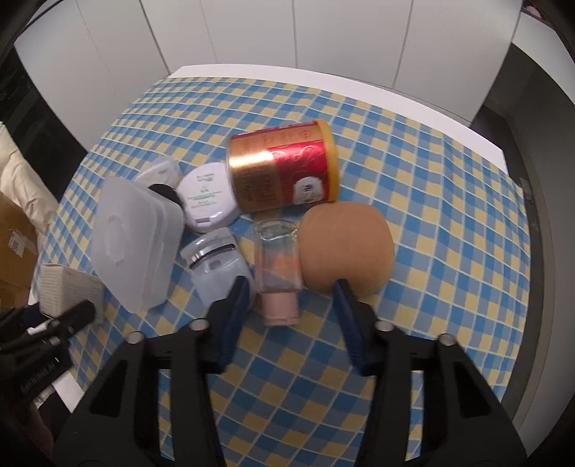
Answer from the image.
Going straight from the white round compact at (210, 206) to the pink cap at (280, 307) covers 8.1 centimeters.
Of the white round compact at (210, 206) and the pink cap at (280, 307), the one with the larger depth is the white round compact.
